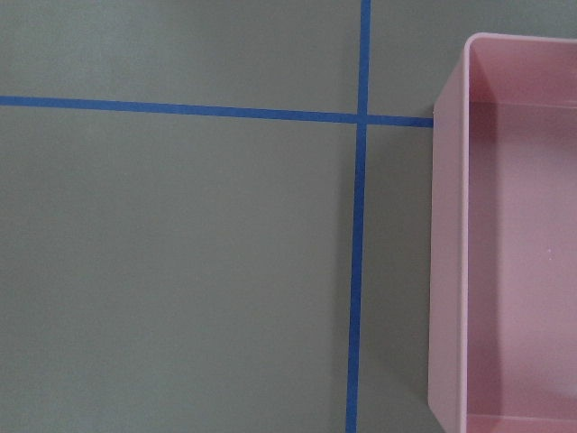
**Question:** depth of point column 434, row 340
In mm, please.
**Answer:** 365 mm.

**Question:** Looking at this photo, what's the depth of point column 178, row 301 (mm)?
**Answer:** 393 mm.

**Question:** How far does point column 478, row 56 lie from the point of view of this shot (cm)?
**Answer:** 33.7 cm.

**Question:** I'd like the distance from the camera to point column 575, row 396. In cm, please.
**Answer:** 37.6 cm.

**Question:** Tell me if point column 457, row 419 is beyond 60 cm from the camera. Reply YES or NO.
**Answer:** NO.

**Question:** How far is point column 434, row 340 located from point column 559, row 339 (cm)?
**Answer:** 12.2 cm.

